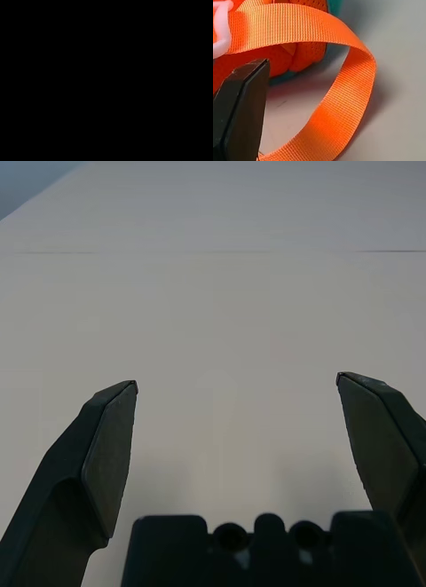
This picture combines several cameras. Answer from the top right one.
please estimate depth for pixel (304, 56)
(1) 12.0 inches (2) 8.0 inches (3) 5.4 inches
(2) 8.0 inches
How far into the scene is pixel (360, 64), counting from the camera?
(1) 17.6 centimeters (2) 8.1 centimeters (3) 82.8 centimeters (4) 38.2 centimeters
(1) 17.6 centimeters
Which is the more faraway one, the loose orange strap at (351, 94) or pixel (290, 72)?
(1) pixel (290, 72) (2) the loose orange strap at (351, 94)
(1) pixel (290, 72)
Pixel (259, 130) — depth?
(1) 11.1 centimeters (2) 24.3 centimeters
(1) 11.1 centimeters
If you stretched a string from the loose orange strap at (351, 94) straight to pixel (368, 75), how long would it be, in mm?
15 millimeters
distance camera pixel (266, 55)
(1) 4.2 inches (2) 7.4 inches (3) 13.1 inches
(2) 7.4 inches
